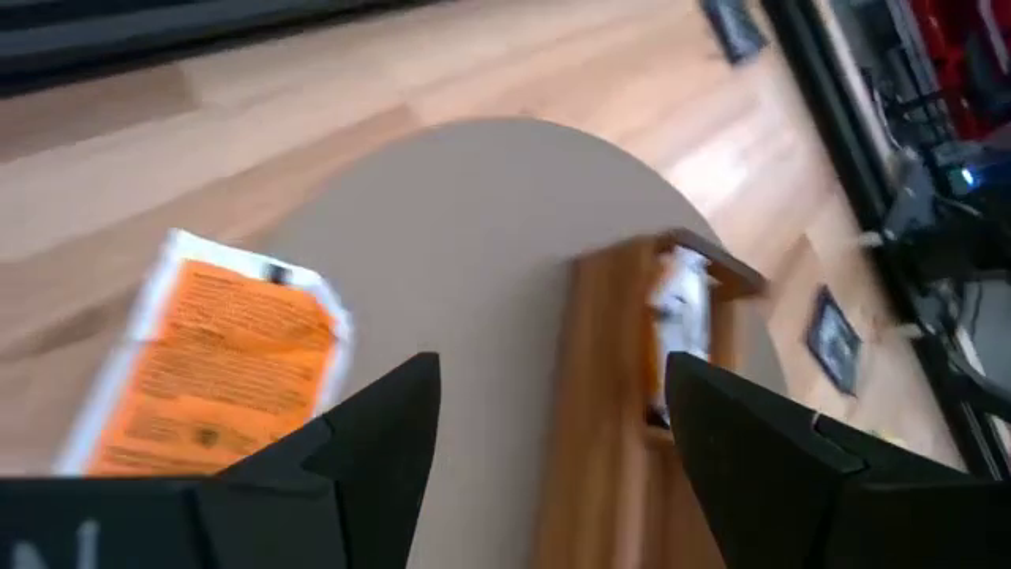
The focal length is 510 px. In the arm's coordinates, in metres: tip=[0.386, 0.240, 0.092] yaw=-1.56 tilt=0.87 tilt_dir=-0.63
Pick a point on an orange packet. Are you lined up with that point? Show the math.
Orange packet: pixel (226, 365)
Going straight down, the gripper lands at: (380, 409)
Gap right in the image ≈ -0.054 m
Gap up in the image ≈ 0.010 m
Image right, in the arm's axes = (cos(yaw), sin(yaw)) = (cos(-1.56), sin(-1.56)) = (0.011, -1.000)
Image up, in the arm's axes = (-sin(yaw), cos(yaw)) = (1.000, 0.011)
Move = gap right * image right + gap up * image up = -0.054 * (0.011, -1.000) + 0.010 * (1.000, 0.011) = (0.009, 0.054) m
Goal = tip + move = (0.386, 0.240) + (0.009, 0.054) = (0.395, 0.294) m
Distance to move = sqrt(0.009^2 + 0.054^2) = 0.055 m
Lined up (within 0.02 m)? 0.055 >= 0.02, so no
